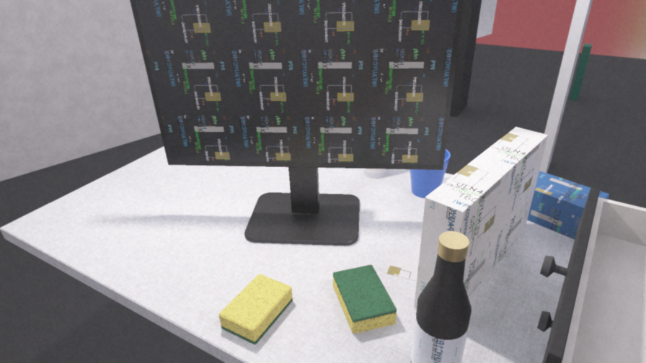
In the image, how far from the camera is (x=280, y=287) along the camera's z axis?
0.687 meters

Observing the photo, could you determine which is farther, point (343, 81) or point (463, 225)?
point (343, 81)

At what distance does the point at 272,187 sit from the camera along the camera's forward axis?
3.316 ft

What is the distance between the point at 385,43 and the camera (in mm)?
706

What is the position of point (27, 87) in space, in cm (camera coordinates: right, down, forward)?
(-160.8, -51.1, 240.3)

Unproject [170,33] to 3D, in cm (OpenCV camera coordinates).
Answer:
(-25.2, -24.4, 73.0)

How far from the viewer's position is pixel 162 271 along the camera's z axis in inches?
30.43

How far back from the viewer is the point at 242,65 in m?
0.746

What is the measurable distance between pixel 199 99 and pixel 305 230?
1.017 feet

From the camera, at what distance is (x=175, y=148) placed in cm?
83.9

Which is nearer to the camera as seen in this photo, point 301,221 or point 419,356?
point 419,356

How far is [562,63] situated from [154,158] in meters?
1.741

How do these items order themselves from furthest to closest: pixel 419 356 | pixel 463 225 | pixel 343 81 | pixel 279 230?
pixel 279 230, pixel 343 81, pixel 463 225, pixel 419 356

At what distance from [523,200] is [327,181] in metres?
0.431

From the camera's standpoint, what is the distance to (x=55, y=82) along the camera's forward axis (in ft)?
8.143

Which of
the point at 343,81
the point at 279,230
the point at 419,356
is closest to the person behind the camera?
the point at 419,356

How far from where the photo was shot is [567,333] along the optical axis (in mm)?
419

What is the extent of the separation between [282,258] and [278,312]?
13.9 centimetres

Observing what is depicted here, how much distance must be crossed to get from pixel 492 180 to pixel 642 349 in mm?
253

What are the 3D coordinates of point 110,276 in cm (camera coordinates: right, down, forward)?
(-36.8, 16.5, 76.6)

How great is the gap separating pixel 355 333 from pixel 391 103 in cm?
37.9

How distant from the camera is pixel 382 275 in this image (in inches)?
29.48

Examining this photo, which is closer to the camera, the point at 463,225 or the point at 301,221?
the point at 463,225
